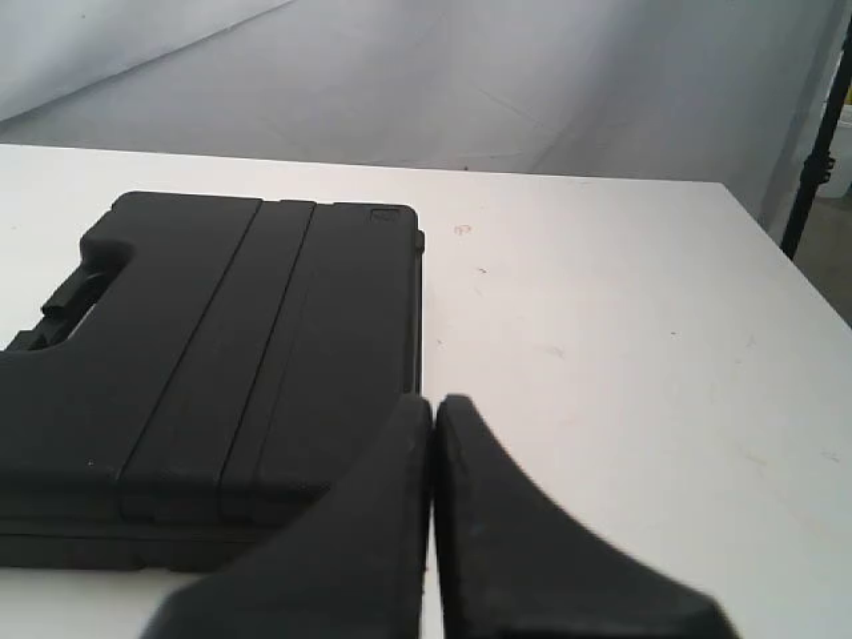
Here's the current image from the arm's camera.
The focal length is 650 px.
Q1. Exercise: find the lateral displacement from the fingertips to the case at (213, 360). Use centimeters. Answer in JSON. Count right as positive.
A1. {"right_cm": -10.3}

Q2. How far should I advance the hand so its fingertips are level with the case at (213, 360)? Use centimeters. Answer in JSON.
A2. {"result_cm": 19.1}

